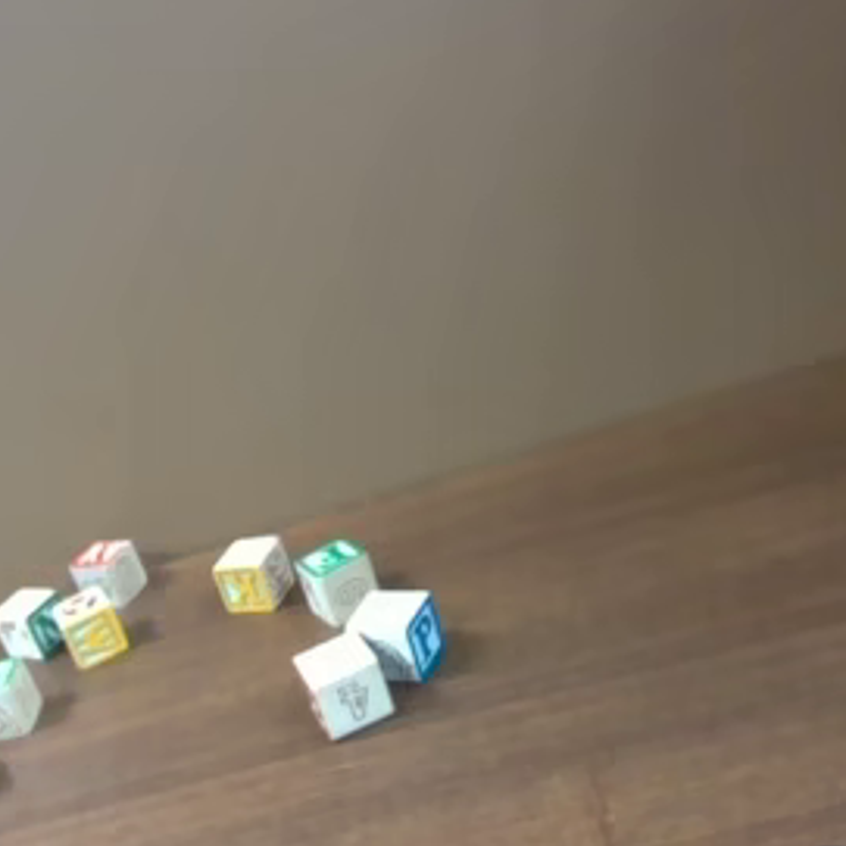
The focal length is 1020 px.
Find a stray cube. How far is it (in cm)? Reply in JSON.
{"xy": [338, 669], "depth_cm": 42.2}
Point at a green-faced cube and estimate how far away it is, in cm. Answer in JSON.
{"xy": [338, 575], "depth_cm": 50.2}
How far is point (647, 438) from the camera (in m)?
0.589
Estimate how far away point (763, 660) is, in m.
0.390
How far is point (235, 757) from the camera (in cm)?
44.2
